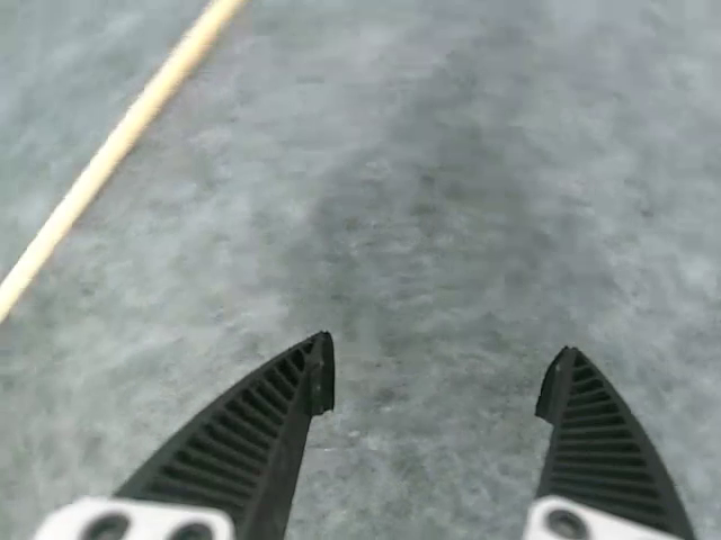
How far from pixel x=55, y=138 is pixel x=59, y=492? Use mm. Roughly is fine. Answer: 106
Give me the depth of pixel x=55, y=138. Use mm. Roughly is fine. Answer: 153
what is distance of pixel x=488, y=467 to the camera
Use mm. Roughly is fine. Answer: 140
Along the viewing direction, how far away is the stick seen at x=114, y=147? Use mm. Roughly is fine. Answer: 151
